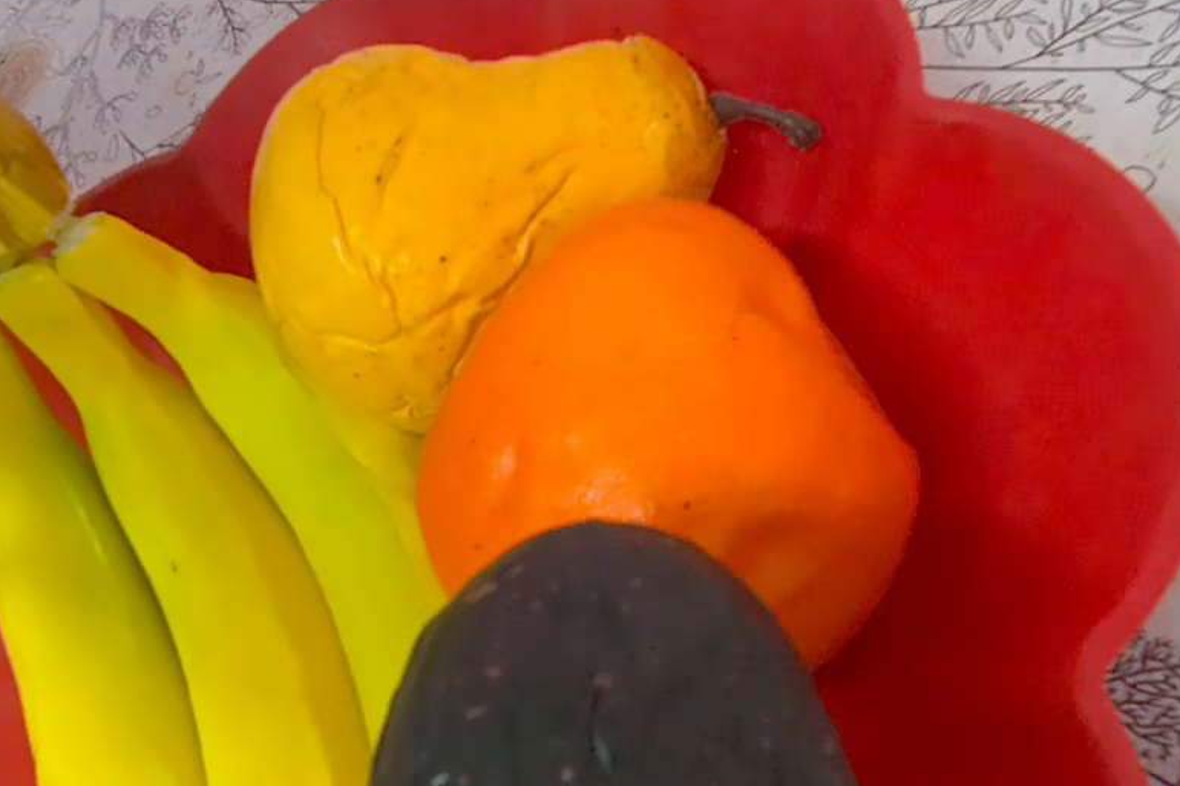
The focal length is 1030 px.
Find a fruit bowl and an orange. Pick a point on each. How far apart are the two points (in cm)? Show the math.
Fruit bowl: at (996, 268), depth: about 15.5 cm
Orange: at (659, 396), depth: about 13.7 cm
Offset across the image: about 5.5 cm
Depth offset = 15.5 - 13.7 = 1.8 cm
Total distance = sqrt(offset across the image^2 + depth offset^2) = sqrt(5.5^2 + 1.8^2) = 5.8 cm
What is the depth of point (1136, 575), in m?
0.121
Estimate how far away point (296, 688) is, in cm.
17.3
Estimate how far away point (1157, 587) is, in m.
0.120
